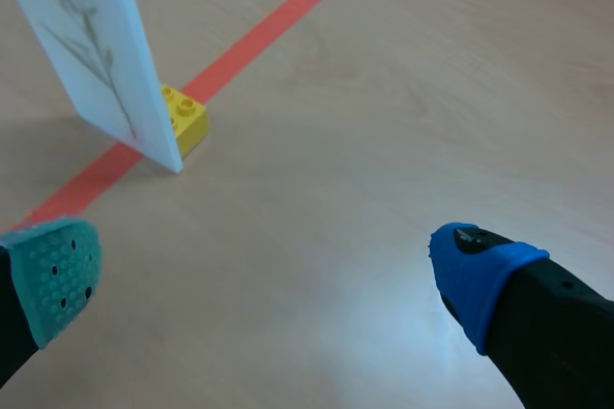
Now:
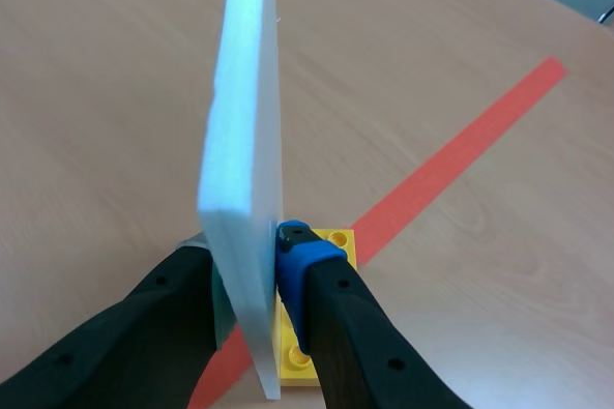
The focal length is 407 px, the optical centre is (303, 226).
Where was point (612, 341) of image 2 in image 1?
[429, 107]
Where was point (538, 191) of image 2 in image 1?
[378, 12]
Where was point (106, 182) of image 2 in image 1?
[13, 55]
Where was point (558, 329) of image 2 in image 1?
[385, 104]
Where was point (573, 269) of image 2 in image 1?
[402, 63]
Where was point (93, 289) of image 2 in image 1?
[16, 126]
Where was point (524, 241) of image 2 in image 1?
[362, 49]
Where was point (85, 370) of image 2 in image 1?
on the gripper
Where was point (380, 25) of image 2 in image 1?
out of view
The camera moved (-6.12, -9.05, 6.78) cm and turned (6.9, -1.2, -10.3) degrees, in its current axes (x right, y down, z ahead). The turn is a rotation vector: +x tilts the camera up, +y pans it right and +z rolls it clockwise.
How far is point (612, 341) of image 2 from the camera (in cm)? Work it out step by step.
Same point in image 1: (429, 107)
Lens distortion: small
With the camera's turn undone = (429, 107) rotated by (-6.9, 1.2, 10.3) degrees = (450, 182)
Shift in x = 450 - 612 = -162 px
Pixels from centre = 450 - 303 = 147 px
Depth = (focal length · move right - pixels from centre · move ahead) / shift = (407 · (-6.12) - 147 · 6.78) / (-162) = (-2490.84 - 996.66) / (-162) = -3487.5 / (-162) = 21.5 cm
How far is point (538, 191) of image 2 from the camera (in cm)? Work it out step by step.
Same point in image 1: (378, 12)
Lens distortion: small
With the camera's turn undone = (378, 12) rotated by (-6.9, 1.2, 10.3) degrees = (414, 86)
Shift in x = 414 - 538 = -124 px
Pixels from centre = 414 - 303 = 111 px
Depth = (focal length · move right - pixels from centre · move ahead) / shift = (407 · (-6.12) - 111 · 6.78) / (-124) = (-2490.84 - 752.58) / (-124) = -3243.42 / (-124) = 26.2 cm
